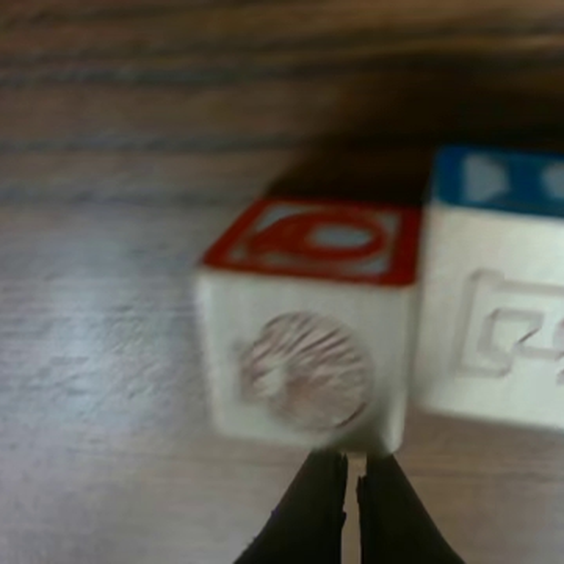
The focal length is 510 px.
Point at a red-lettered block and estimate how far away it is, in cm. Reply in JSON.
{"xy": [307, 276], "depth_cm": 6.7}
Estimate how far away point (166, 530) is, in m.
0.15
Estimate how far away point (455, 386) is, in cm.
7.1
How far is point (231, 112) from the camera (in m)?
0.09
